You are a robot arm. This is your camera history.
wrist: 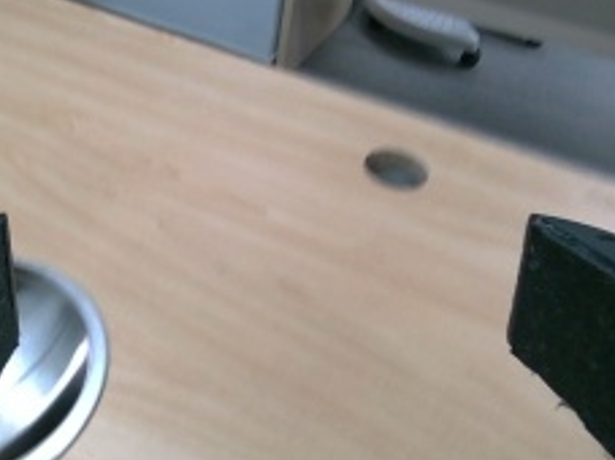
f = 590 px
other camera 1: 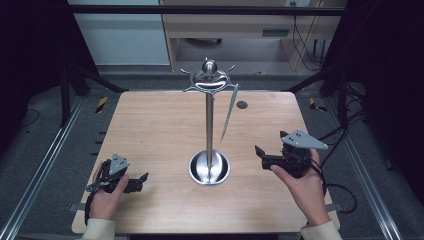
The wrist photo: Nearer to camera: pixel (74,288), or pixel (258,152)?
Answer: Pixel (74,288).
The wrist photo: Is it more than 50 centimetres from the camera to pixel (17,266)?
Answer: No.
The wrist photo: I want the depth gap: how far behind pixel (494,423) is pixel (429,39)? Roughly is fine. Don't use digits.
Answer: One hundred sixty-one centimetres.
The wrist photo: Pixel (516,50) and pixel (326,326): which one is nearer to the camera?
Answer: Pixel (326,326).
